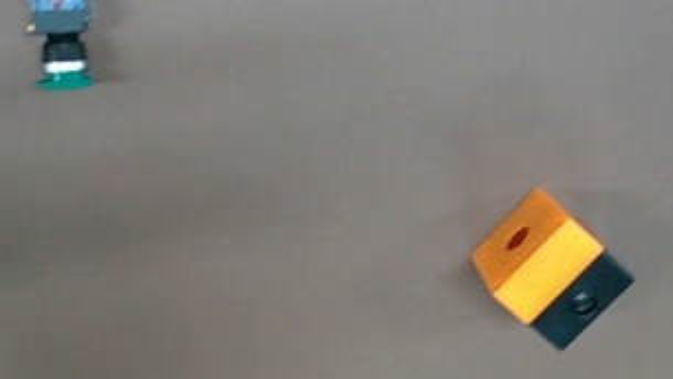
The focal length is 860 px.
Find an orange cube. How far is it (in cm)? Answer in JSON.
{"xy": [548, 267], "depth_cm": 55.6}
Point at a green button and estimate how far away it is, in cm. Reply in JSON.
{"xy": [60, 27], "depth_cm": 56.0}
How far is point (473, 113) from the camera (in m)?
0.606
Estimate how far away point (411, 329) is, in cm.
64.5
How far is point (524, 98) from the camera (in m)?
0.604
